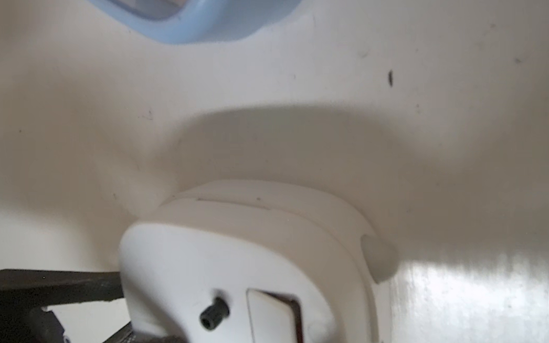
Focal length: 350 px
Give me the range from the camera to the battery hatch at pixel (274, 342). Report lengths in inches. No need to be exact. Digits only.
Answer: 4
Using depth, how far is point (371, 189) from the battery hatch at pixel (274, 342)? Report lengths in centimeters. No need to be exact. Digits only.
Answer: 5
